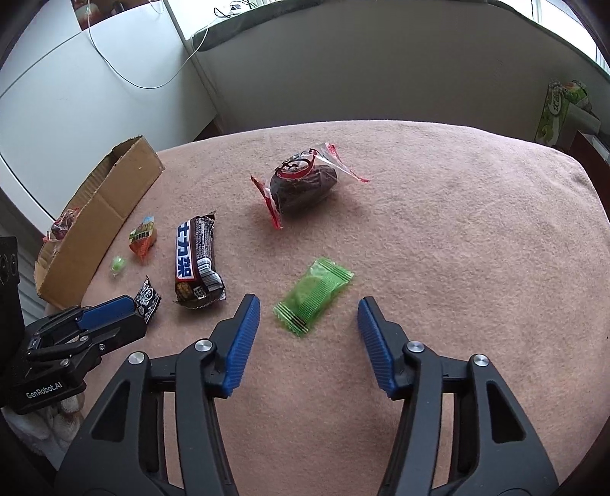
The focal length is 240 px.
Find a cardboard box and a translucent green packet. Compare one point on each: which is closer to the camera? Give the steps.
Cardboard box: pixel (119, 181), depth: about 21.9 cm
Translucent green packet: pixel (325, 277), depth: about 13.4 cm
Compare the depths: 13.4 < 21.9
Closer: translucent green packet
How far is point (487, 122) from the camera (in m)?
0.486
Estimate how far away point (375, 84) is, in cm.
51.8
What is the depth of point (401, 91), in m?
0.512
